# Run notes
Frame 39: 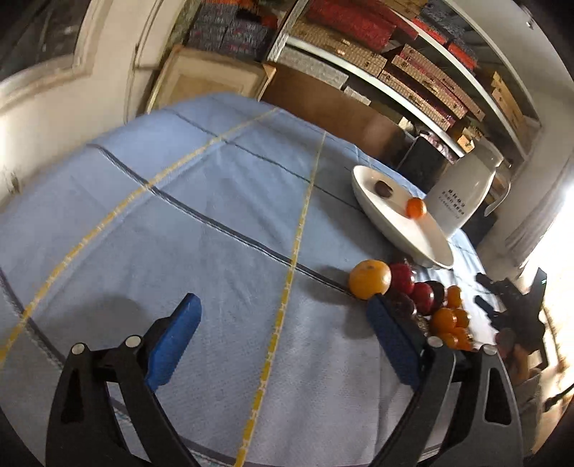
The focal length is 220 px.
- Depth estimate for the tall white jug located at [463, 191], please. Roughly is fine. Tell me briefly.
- 41cm or so.
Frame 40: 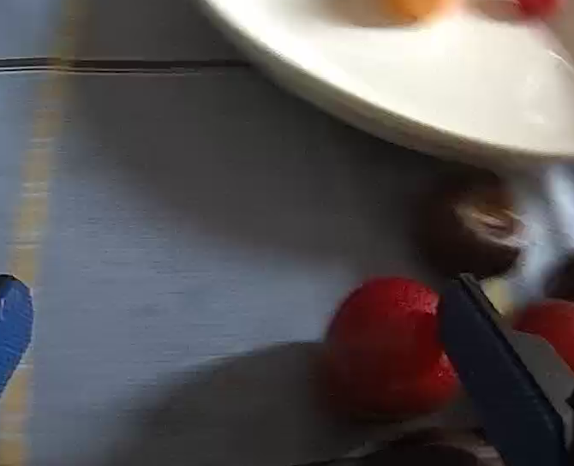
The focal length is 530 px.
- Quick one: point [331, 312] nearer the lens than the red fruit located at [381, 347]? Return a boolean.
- false
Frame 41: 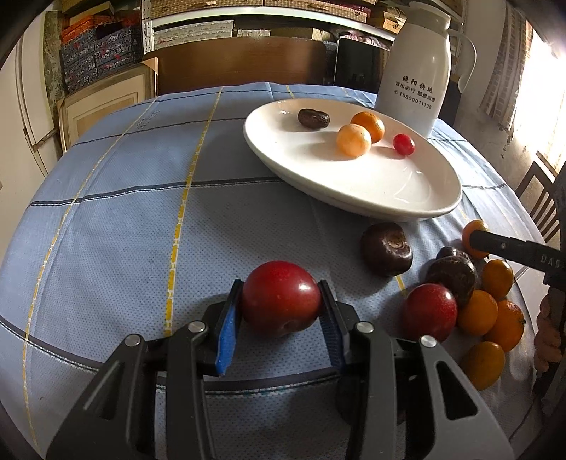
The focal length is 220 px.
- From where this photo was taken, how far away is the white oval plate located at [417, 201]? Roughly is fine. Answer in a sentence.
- The depth is 19cm.
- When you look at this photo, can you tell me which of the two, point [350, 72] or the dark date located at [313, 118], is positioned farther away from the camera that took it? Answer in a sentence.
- Point [350, 72] is deeper.
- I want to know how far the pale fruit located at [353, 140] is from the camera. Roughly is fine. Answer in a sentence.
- I'd estimate 21cm.
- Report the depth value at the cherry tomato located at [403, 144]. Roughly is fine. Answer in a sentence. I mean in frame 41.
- It's roughly 24cm from the lens.
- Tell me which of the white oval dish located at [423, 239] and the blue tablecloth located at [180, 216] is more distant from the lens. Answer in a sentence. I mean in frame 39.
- The white oval dish is farther.
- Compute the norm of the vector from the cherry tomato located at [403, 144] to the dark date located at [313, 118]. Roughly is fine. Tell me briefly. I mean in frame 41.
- Roughly 13cm in a straight line.
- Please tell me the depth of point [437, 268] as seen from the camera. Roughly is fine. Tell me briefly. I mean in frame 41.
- Around 12cm.
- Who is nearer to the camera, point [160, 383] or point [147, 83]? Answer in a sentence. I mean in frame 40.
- The nearer one is point [160, 383].
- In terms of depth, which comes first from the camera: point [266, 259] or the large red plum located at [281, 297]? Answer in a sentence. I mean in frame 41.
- It looks like the large red plum located at [281, 297] is nearer.
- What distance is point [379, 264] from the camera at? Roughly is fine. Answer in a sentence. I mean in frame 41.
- Point [379, 264] sits about 13cm away.
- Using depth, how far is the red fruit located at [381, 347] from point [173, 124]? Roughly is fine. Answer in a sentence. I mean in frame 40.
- It comes to 12cm.
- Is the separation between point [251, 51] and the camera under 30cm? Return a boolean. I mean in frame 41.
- false
